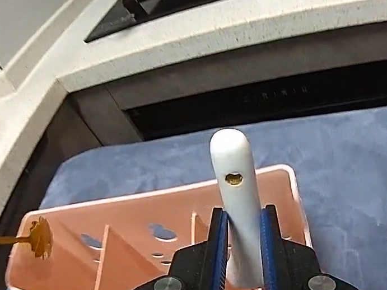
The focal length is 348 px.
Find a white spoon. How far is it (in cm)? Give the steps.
Location: (237, 205)
Edges: (225, 211), (261, 205)
Size in the image = √((261 - 225)² + (211 - 205)²) = 36 px
Actual size ≈ 1.2 cm
Depth = focal length · actual size / size in the image = 348 · 1.2 / 36 = 11.6 cm
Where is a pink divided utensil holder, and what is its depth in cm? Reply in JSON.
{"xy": [142, 250], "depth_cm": 22.3}
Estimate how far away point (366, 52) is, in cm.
51.8
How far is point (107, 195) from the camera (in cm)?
40.4
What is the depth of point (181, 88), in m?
0.602
